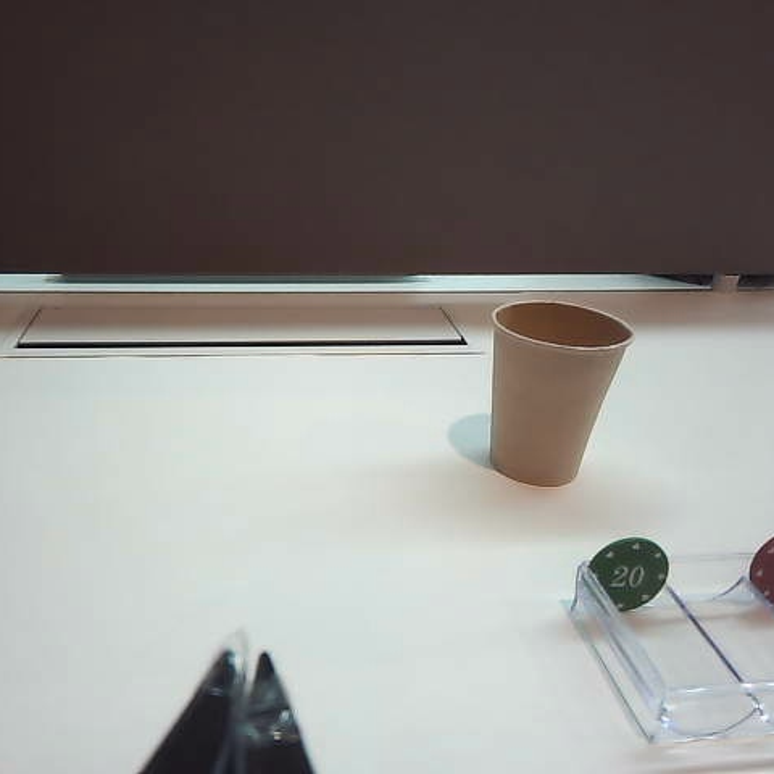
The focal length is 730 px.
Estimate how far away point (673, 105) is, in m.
0.665
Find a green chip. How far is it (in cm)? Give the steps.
Location: (631, 565)
Edge pixels: (605, 588), (661, 550)
Size in the image = sqrt((661 - 605)^2 + (588 - 550)^2) = 68 px
Real size: about 2.9 cm
Depth = focal length * real size / size in the image = 730 * 2.9 / 68 = 31.1 cm
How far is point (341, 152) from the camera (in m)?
0.656
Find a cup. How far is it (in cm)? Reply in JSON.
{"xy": [560, 350], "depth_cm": 37.9}
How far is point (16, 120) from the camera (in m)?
0.619
